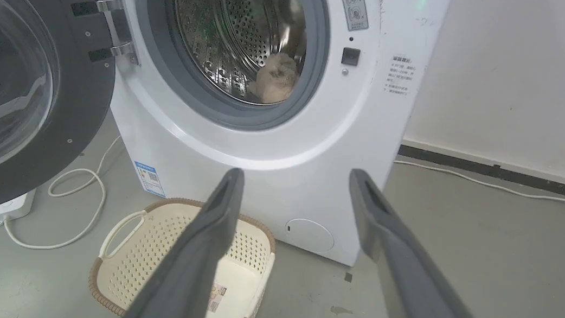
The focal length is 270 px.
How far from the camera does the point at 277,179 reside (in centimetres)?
52.7

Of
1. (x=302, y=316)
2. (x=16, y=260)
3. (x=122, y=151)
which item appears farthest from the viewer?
(x=122, y=151)

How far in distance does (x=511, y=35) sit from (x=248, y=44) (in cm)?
72.5

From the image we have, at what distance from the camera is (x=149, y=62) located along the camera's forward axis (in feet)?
1.672

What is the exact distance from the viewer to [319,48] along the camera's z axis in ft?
1.215

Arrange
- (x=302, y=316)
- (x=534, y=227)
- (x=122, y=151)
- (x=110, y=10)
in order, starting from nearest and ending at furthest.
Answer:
(x=110, y=10)
(x=302, y=316)
(x=534, y=227)
(x=122, y=151)

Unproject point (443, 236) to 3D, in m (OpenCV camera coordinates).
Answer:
(0.443, 0.214, 0.709)

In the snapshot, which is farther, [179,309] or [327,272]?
[327,272]

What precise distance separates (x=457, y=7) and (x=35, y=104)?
0.933 metres

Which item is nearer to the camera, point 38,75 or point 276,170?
point 38,75

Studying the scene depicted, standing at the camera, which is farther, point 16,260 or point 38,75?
point 16,260

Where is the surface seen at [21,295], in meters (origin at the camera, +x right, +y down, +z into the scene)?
(-0.577, 0.301, 0.561)

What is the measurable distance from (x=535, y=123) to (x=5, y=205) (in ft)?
5.094

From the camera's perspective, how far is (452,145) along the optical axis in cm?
89.5

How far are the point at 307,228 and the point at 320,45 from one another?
0.378m

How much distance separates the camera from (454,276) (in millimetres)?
612

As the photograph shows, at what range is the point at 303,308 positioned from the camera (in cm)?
56.2

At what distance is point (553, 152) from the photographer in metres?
0.774

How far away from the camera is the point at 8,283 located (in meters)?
0.579

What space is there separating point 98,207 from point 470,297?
3.244 ft

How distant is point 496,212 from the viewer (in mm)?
779

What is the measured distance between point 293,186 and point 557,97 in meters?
0.808

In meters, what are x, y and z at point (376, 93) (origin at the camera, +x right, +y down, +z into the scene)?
(0.126, -0.088, 0.356)
